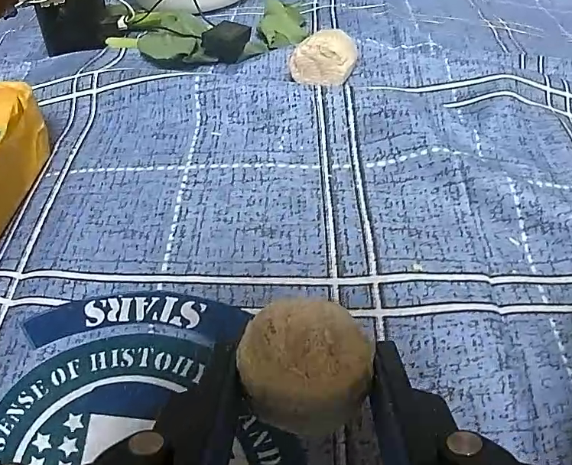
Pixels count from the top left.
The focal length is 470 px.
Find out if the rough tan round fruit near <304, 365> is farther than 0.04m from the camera Yes.
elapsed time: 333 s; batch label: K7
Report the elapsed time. The elapsed time is 333 s.
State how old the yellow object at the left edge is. I can't tell how old the yellow object is from the photo.
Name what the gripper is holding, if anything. A round, brownish-tan object
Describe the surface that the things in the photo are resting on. They are on a blue cloth with white lines forming a check pattern and a printed dark emblem.
